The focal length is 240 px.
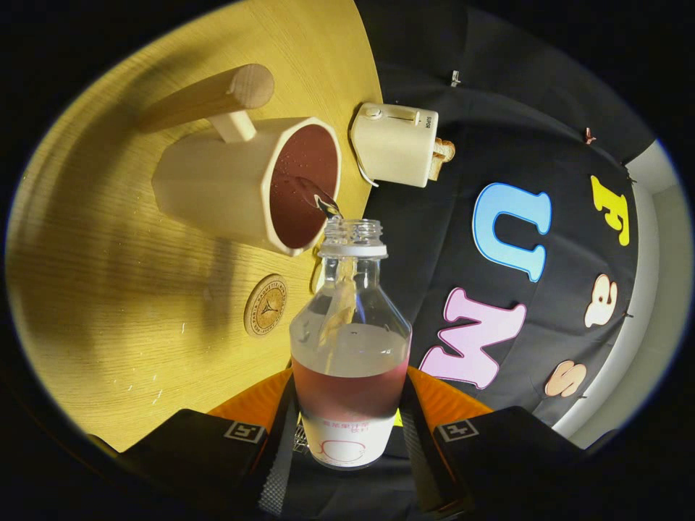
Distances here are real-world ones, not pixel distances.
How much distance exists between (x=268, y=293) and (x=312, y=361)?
0.574ft

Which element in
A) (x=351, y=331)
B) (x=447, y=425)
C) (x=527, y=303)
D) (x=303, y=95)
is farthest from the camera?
(x=527, y=303)

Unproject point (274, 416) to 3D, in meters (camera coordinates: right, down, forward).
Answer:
(-0.033, 0.078, 0.079)

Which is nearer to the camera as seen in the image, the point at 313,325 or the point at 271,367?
the point at 313,325

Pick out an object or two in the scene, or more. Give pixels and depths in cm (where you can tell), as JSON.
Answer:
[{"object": "pale wooden cup", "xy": [224, 184], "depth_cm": 6.9}, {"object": "round wooden coaster", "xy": [265, 305], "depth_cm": 25.0}, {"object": "counter", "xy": [101, 305]}]

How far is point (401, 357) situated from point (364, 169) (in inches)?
18.98

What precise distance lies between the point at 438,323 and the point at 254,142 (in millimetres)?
698

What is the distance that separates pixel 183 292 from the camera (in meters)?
0.143

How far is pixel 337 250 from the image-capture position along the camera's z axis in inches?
3.83

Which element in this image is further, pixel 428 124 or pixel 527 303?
pixel 527 303

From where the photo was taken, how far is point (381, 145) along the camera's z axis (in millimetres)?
370

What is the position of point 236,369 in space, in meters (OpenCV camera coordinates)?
(-0.123, 0.135, 0.214)

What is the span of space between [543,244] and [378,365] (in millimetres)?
810

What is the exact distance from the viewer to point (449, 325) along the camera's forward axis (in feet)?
2.082

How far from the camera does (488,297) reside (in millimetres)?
617

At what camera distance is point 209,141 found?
0.073 meters

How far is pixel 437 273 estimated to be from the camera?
0.650 metres

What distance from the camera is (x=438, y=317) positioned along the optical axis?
64.3cm
